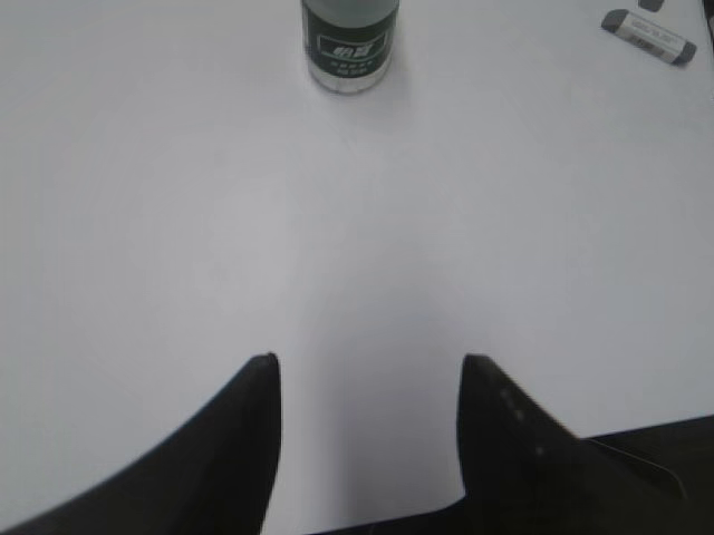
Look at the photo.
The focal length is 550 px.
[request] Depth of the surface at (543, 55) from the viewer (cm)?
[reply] 39.3
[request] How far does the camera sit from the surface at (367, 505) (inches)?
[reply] 12.5
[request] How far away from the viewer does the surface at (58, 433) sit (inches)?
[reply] 12.7
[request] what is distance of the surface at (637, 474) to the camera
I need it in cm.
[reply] 33.1
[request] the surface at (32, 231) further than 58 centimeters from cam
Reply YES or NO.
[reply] NO
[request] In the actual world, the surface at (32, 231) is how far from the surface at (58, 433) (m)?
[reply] 0.125
